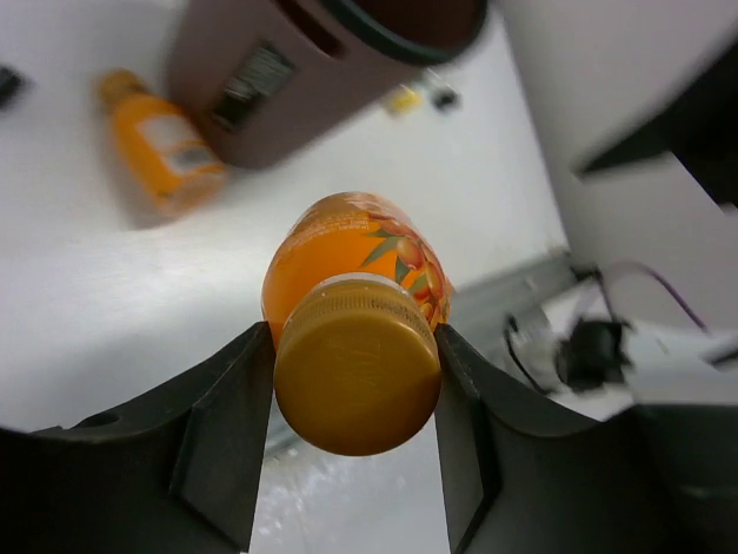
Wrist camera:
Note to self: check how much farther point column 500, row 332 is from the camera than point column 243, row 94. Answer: around 12.2 inches
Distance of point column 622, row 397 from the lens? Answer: around 30.6 inches
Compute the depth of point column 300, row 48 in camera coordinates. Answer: around 10.8 inches
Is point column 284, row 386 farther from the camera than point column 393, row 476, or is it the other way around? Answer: point column 393, row 476
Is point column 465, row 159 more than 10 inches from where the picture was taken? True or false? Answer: true
